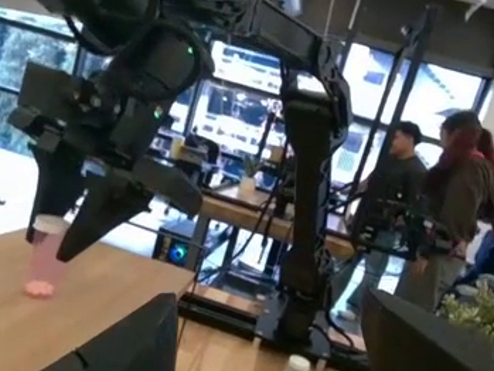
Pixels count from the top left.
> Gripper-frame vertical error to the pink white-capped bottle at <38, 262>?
down 87 mm
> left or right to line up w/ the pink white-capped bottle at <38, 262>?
left
